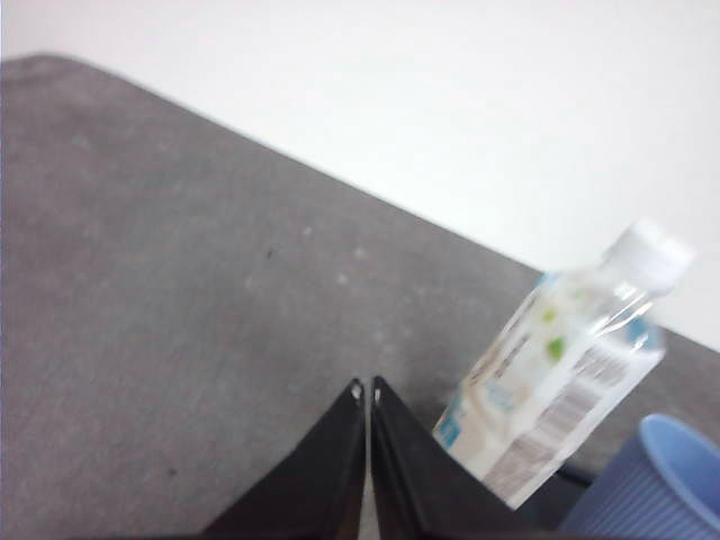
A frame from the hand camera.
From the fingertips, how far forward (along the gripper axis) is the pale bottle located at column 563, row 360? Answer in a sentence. Depth-wise, along the approach, the pale bottle located at column 563, row 360 lies in front of the fingers by 9.7 centimetres.
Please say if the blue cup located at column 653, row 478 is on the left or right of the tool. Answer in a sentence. In the photo, the blue cup located at column 653, row 478 is found to the right of the gripper.
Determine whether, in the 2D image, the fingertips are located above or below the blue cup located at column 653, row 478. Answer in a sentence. The fingertips appear above the blue cup located at column 653, row 478 in the 2D image.
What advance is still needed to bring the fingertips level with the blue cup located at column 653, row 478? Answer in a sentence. Counting only the direction the gripper points, the blue cup located at column 653, row 478 is ahead of the jaw tips by 11.5 centimetres.
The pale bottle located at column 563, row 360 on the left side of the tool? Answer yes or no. no
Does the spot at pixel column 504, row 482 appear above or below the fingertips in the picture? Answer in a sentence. In the picture, the spot at pixel column 504, row 482 is below the fingertips.
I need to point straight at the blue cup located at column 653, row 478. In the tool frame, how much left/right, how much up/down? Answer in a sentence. The alignment correction needed for the blue cup located at column 653, row 478 in the gripper frame is 15.2 centimetres right and 13.1 centimetres down.
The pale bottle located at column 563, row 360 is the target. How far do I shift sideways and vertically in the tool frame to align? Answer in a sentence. The alignment correction needed for the pale bottle located at column 563, row 360 in the end effector's frame is 8.6 centimetres right and 4.8 centimetres down.
